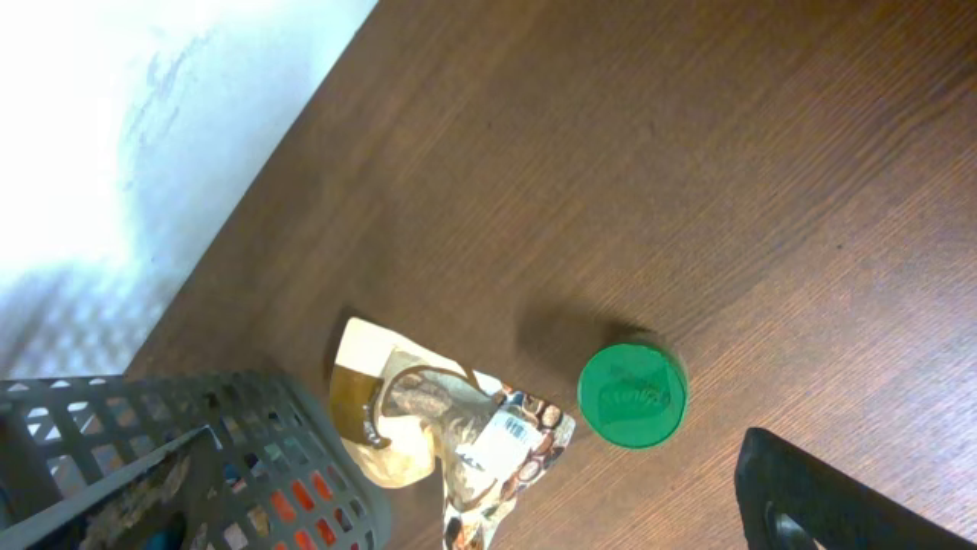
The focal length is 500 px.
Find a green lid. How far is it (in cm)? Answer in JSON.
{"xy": [632, 388], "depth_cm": 30.5}
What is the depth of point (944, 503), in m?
0.311
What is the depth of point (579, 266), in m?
0.401
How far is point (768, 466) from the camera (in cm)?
8.3
